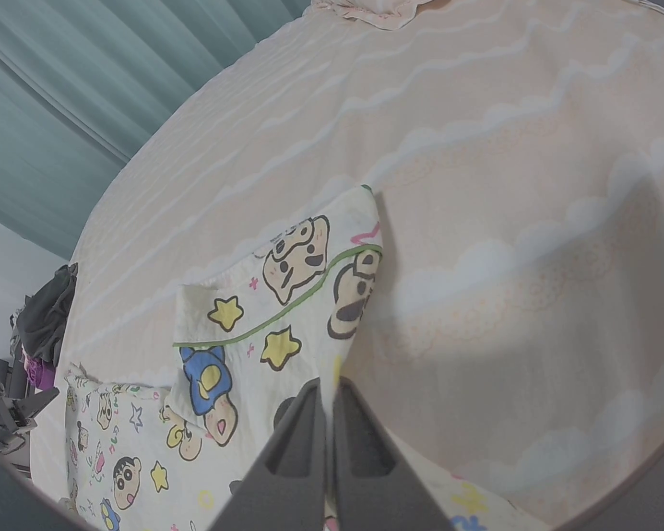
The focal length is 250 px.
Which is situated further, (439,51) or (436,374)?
(439,51)

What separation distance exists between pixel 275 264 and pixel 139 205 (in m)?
0.46

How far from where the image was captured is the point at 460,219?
0.10 m

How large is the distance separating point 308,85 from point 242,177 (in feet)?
0.45

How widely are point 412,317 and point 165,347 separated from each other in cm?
18.6

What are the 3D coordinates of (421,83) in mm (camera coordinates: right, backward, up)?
(69, -153, 136)

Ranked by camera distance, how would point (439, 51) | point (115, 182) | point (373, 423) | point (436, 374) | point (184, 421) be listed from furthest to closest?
point (115, 182), point (439, 51), point (184, 421), point (436, 374), point (373, 423)

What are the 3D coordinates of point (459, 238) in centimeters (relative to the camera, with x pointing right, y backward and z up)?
(5.5, -10.1, 1.1)

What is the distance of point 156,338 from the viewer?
0.18 m

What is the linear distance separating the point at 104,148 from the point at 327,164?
1684mm

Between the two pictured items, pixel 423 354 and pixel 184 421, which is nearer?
pixel 423 354

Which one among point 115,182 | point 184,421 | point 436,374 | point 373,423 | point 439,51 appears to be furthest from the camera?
point 115,182

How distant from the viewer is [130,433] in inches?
5.74

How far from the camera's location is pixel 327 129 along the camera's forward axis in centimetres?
18.2

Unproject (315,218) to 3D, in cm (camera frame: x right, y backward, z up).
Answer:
(-0.8, -12.5, 2.4)

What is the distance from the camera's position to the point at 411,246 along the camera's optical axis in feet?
0.36

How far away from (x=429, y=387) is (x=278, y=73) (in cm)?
44.5

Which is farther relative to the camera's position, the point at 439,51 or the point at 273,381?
the point at 439,51

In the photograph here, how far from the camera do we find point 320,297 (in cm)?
10.5

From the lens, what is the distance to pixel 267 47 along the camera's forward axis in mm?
527

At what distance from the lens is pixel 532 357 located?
7.1 centimetres

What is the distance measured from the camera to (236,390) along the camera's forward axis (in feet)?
0.38

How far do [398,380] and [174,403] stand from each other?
122 millimetres
